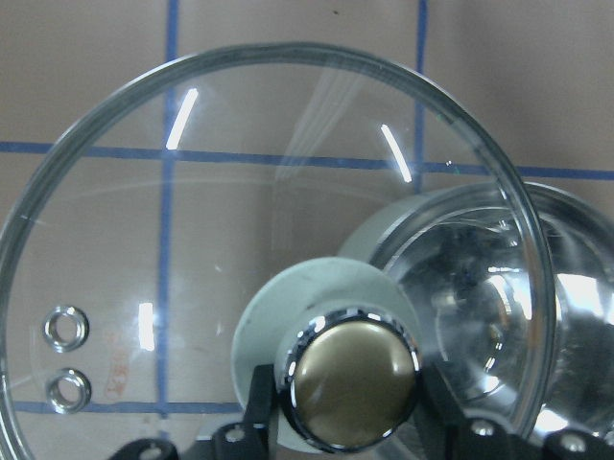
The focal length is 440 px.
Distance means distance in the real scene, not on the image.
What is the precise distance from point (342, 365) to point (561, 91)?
0.446 metres

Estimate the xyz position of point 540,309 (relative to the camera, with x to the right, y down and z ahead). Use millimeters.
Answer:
(112, 39, 217)

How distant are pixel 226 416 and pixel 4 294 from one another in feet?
0.936

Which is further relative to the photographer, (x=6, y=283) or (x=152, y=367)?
(x=152, y=367)

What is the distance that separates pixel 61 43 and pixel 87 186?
0.452 ft

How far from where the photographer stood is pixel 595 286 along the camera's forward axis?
0.362m

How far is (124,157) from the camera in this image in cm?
41.7

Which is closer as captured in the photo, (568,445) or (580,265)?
(568,445)

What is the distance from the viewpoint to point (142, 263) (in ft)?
1.380

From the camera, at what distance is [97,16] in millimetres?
419

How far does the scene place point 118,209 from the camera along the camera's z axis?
1.373 ft

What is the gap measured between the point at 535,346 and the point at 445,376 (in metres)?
0.064

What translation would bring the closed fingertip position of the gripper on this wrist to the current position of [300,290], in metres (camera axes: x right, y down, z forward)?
(-0.016, -0.036, 0.004)

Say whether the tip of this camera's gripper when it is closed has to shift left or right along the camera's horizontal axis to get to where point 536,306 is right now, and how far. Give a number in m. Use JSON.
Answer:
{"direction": "right", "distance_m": 0.099}

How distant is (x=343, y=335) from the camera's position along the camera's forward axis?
0.136m

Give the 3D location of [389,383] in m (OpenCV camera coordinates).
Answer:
(0.024, 0.047, 0.135)

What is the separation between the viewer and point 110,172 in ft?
1.366

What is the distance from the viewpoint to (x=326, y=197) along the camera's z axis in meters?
0.431

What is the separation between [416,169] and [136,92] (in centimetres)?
27.2

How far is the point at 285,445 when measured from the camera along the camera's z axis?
154 mm

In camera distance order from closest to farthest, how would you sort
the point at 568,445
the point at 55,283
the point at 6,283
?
1. the point at 568,445
2. the point at 6,283
3. the point at 55,283

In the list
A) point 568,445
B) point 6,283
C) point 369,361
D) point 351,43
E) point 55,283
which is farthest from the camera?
point 351,43

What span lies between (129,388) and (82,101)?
0.905ft

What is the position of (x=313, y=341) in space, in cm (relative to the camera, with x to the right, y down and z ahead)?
(0.1, 3.4, 13.5)

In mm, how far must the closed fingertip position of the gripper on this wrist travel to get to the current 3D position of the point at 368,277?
42

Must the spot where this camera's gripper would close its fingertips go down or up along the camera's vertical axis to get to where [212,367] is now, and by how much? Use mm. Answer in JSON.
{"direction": "down", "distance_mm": 73}

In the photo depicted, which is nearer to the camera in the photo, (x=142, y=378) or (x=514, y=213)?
(x=514, y=213)
